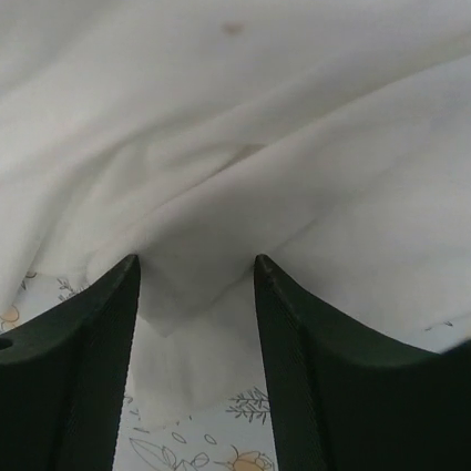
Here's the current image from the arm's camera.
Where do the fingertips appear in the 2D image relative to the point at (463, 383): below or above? Above
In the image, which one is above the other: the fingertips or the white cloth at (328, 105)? The white cloth at (328, 105)
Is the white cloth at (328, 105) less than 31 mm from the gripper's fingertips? No
